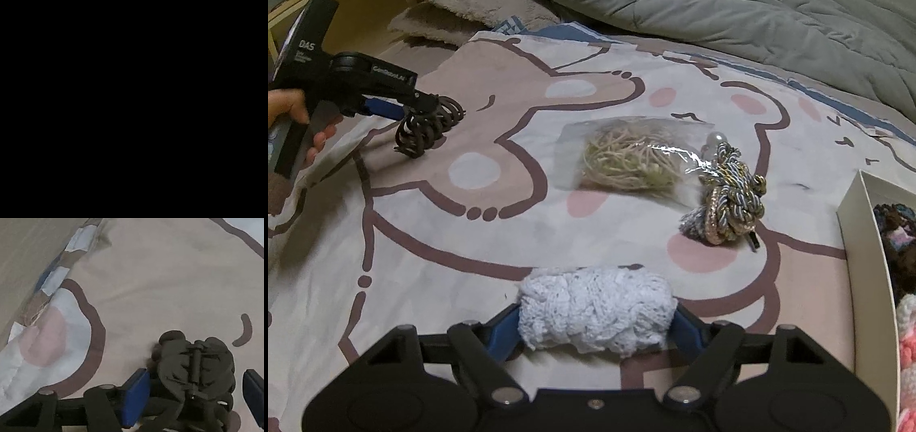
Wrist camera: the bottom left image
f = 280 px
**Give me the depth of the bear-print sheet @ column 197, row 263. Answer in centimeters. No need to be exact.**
26 cm

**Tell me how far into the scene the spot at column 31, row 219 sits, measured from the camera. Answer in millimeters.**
343 mm

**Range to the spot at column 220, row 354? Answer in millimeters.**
151 mm

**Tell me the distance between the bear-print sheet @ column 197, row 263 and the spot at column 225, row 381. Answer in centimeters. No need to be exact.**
15 cm

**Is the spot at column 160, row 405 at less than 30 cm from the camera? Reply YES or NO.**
YES

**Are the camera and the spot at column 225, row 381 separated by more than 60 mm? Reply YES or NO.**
YES

